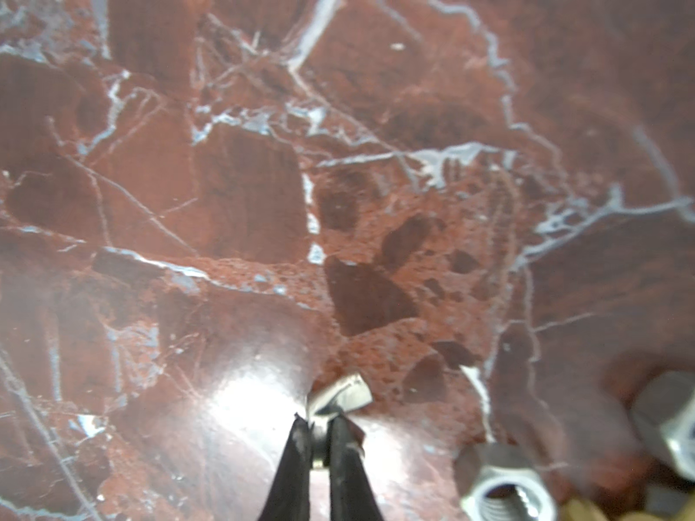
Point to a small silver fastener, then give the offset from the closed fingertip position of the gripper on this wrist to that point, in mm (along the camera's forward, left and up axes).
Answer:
(341, 394), offset (10, -9, 7)

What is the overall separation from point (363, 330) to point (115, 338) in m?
0.097

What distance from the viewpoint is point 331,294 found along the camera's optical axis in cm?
9.9

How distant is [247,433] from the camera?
0.355 ft

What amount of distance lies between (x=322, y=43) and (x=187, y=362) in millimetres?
113

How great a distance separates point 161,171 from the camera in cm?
9.8

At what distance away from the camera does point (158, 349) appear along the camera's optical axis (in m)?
0.107

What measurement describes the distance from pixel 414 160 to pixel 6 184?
0.155 metres

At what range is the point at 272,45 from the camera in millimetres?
91

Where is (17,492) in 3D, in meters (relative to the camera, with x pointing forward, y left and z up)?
(0.122, 0.156, -0.103)

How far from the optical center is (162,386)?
10.9 centimetres

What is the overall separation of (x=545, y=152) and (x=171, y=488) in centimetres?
17.6

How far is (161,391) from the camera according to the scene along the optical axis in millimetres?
109

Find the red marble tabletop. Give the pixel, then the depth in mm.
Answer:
(226, 203), 98 mm

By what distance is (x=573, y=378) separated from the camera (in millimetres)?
97

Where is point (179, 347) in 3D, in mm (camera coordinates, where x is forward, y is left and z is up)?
(106, 64, -31)

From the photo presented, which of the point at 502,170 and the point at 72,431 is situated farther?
the point at 72,431

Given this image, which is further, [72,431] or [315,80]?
[72,431]
